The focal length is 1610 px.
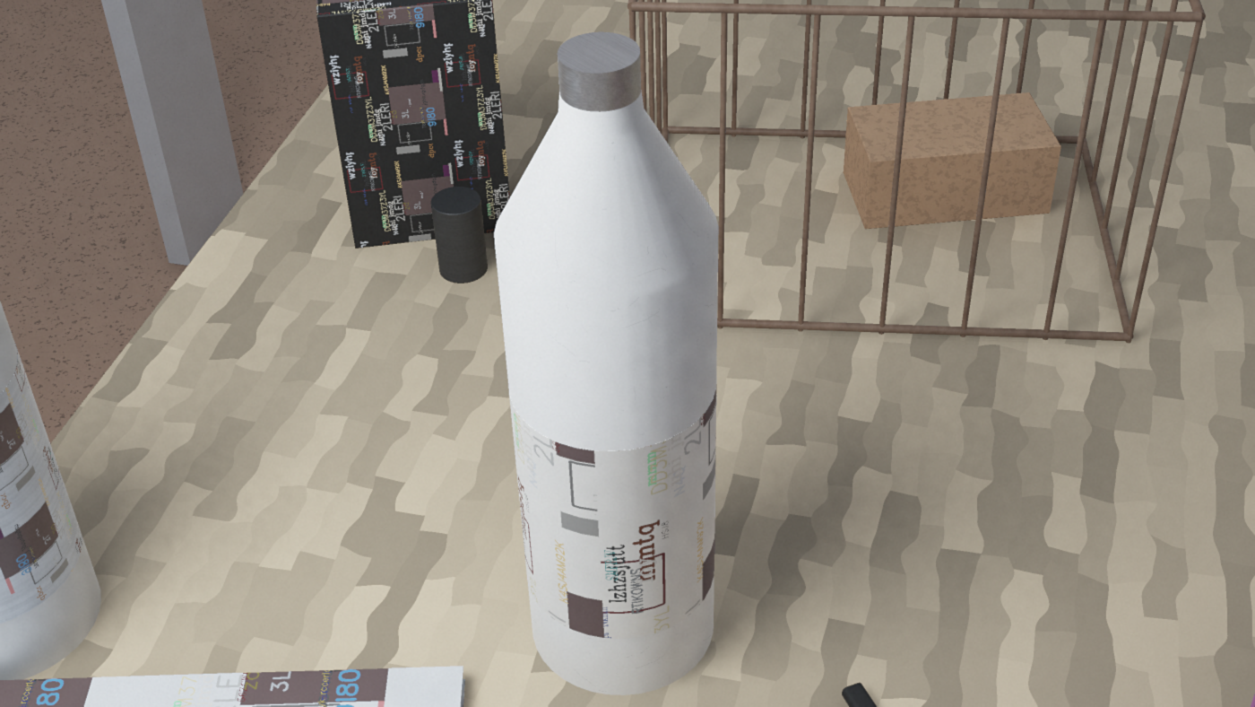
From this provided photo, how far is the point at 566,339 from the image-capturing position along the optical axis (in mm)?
615

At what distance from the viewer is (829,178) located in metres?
1.071

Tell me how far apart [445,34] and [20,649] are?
0.414 m

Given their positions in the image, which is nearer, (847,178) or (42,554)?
(42,554)

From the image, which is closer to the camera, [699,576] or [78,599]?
[699,576]

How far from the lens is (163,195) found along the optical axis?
2.061m

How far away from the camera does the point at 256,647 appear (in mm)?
775

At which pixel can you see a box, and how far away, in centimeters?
(950,160), 99.9 centimeters

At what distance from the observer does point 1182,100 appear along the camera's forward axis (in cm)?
82.9

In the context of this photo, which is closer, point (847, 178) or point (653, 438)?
point (653, 438)

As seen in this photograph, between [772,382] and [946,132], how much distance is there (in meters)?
0.221

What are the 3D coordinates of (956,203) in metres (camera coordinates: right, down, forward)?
(0.209, -0.095, 1.020)

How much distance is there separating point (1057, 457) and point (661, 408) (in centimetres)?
31.1

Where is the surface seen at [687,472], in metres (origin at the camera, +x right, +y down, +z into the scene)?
(0.025, 0.050, 0.673)

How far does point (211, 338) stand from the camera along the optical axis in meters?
0.958

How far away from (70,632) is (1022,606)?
45.8cm

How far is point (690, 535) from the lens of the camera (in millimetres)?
699

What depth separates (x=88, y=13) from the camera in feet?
8.835
